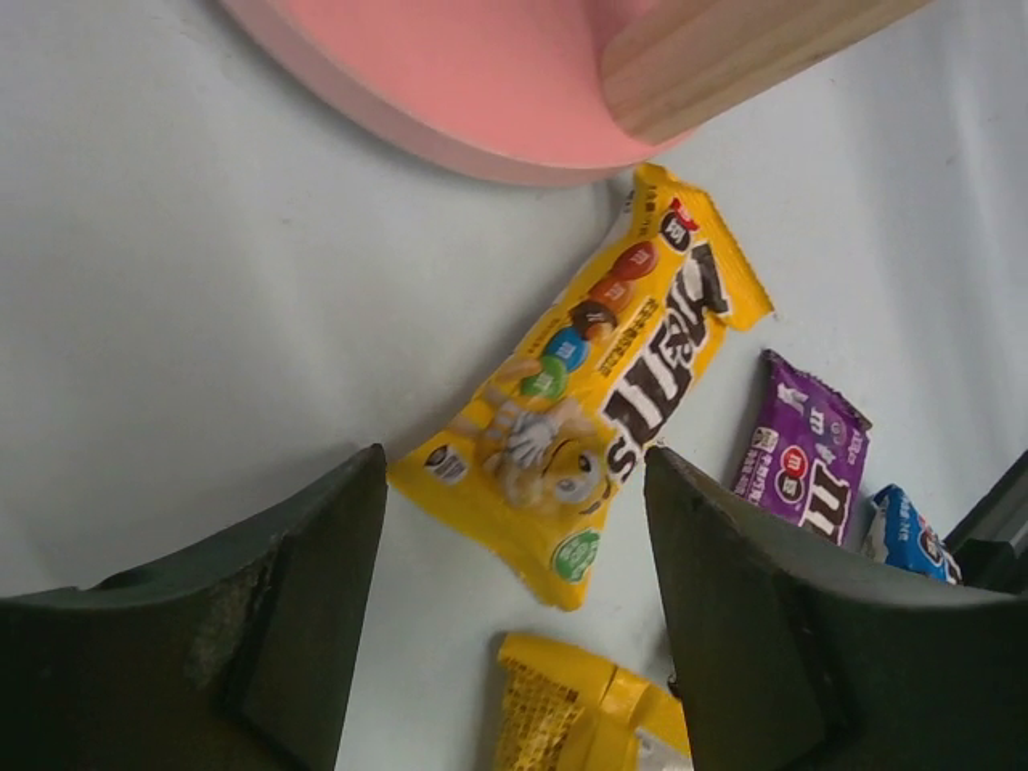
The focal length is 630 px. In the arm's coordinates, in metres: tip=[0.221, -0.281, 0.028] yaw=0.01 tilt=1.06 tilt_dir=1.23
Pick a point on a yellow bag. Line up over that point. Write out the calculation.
Yellow bag: at (526, 469)
Spot straight below the gripper: (511, 465)
Offset right in the picture: about 0.004 m
Offset up in the picture: about -0.001 m
Picture right, in the arm's axes = (cos(yaw), sin(yaw)) = (cos(0.01), sin(0.01)) = (1.000, 0.010)
Picture up, in the arm's axes = (-sin(yaw), cos(yaw)) = (-0.010, 1.000)
Move = offset right * picture right + offset up * picture up = 0.004 * (1.000, 0.010) + (-0.001) * (-0.010, 1.000) = (0.004, -0.001) m
Target = tip + move = (0.221, -0.281) + (0.004, -0.001) = (0.225, -0.282) m
Distance to move = sqrt(0.004^2 + (-0.001)^2) = 0.004 m
Lined up to begin with (within 0.02 m)? 0.004 < 0.02, so yes
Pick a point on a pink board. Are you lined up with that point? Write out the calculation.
Pink board: at (484, 87)
Spot straight below the gripper: (511, 465)
Offset right in the picture: about -0.012 m
Offset up in the picture: about 0.086 m
Picture right, in the arm's axes = (cos(yaw), sin(yaw)) = (cos(0.01), sin(0.01)) = (1.000, 0.010)
Picture up, in the arm's axes = (-sin(yaw), cos(yaw)) = (-0.010, 1.000)
Move = offset right * picture right + offset up * picture up = -0.012 * (1.000, 0.010) + 0.086 * (-0.010, 1.000) = (-0.013, 0.086) m
Target = tip + move = (0.221, -0.281) + (-0.013, 0.086) = (0.208, -0.195) m
Distance to move = sqrt((-0.013)^2 + 0.086^2) = 0.087 m
Lined up (within 0.02 m)? 0.087 >= 0.02, so no
